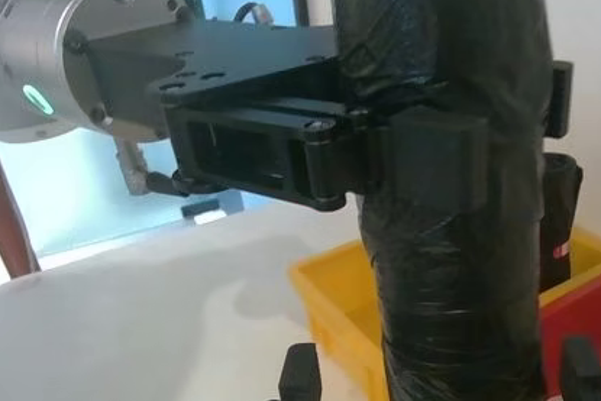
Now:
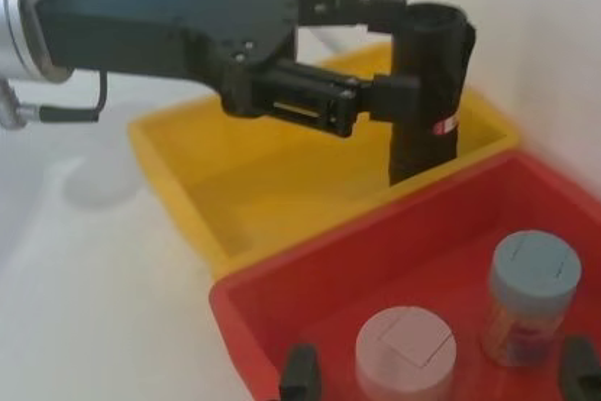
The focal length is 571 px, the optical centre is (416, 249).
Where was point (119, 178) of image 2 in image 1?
[271, 316]
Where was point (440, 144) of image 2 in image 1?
[558, 268]
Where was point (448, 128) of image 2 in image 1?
[564, 252]
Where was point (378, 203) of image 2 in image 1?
hidden
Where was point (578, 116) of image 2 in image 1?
out of view
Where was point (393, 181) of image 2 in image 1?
hidden
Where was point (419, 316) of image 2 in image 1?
hidden
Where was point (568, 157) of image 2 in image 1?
out of view
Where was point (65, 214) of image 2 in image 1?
[230, 348]
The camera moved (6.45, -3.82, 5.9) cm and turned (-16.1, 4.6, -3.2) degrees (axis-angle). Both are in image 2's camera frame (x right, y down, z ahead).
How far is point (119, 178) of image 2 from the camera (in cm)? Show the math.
In image 1: (271, 316)
Lens distortion: small
Corrected for the turn = (271, 316) rotated by (16.1, -4.6, 3.2) degrees = (220, 144)
Disparity in x = 220 − 119 = 101 px
Pixels from centre = 220 − 416 = -196 px
Depth = (focal length × move right − pixels from centre × move ahead) / disparity = (571 × 6.45 − (-196) × 5.9) / 101 = (3682.95 − (-1156.4)) / 101 = 4839.35 / 101 = 47.9 cm
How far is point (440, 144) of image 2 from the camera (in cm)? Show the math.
In image 1: (558, 268)
Lens distortion: small
Corrected for the turn = (558, 268) rotated by (16.1, -4.6, 3.2) degrees = (517, 112)
Disparity in x = 517 − 440 = 77 px
Pixels from centre = 517 − 416 = 101 px
Depth = (focal length × move right − pixels from centre × move ahead) / disparity = (571 × 6.45 − 101 × 5.9) / 77 = (3682.95 − 595.9) / 77 = 3087.05 / 77 = 40.1 cm
